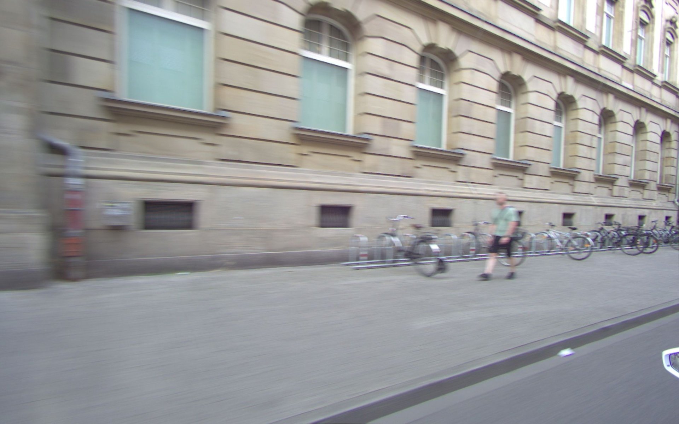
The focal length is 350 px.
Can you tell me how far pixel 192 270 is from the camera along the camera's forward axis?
6.13 m

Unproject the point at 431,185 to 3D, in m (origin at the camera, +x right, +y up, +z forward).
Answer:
(2.45, 0.77, 9.51)

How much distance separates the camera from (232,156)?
679 centimetres

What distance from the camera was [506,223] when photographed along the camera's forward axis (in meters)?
6.96

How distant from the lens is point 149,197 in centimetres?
588

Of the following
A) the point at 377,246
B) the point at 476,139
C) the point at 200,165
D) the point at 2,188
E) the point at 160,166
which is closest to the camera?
the point at 2,188

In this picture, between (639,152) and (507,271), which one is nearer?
(507,271)

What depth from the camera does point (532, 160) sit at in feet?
40.1

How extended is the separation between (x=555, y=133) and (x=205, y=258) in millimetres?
13757

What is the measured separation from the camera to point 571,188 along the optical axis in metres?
13.8

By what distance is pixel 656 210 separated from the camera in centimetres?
1780

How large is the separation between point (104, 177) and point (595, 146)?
18.2 m

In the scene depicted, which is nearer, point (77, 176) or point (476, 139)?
point (77, 176)

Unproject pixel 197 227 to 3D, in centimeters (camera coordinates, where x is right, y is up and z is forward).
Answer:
(-260, -23, 623)

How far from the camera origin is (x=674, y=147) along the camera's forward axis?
19.3m

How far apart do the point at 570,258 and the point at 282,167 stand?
8447 millimetres

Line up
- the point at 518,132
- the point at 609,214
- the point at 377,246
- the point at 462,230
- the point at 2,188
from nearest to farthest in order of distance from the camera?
the point at 2,188 < the point at 377,246 < the point at 462,230 < the point at 518,132 < the point at 609,214

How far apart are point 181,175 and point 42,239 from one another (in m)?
2.14

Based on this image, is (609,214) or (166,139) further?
(609,214)

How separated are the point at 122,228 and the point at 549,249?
11467 millimetres

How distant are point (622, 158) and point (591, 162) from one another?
3.04 m

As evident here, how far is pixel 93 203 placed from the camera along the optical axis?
5.46m

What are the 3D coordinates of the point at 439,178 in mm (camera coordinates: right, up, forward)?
(2741, 969, 9800)
